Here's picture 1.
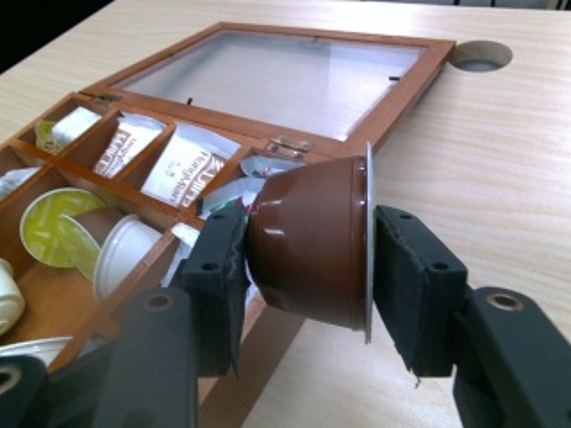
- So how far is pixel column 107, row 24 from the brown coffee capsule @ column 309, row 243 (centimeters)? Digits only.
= 59.7
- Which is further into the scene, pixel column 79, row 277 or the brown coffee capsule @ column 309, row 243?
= pixel column 79, row 277
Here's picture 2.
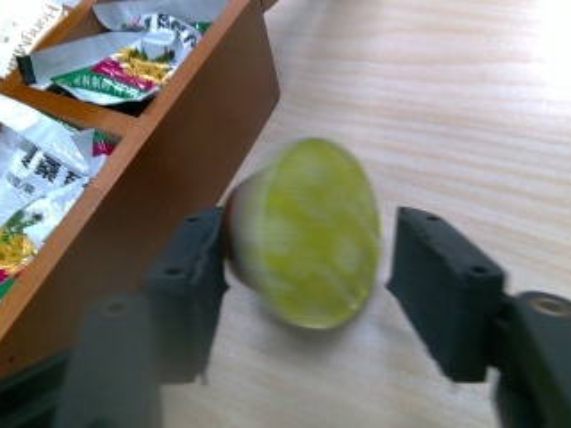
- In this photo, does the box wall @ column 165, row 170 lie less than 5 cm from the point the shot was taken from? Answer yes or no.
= no
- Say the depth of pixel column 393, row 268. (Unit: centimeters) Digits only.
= 9.9
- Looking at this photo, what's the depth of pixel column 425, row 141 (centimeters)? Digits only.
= 15.5
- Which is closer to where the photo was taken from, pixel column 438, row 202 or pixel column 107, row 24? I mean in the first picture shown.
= pixel column 438, row 202
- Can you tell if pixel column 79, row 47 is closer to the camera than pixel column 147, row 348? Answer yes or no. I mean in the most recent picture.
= no
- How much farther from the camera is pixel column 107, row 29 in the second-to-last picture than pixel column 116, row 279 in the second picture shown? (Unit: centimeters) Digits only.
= 42.1
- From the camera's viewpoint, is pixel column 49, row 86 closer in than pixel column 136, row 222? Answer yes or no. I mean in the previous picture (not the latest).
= no
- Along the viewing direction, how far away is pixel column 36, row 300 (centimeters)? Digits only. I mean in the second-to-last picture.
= 24.8
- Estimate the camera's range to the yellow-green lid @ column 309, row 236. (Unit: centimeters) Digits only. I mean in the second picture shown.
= 9.0
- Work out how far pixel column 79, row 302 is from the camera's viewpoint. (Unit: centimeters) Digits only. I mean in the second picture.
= 10.4
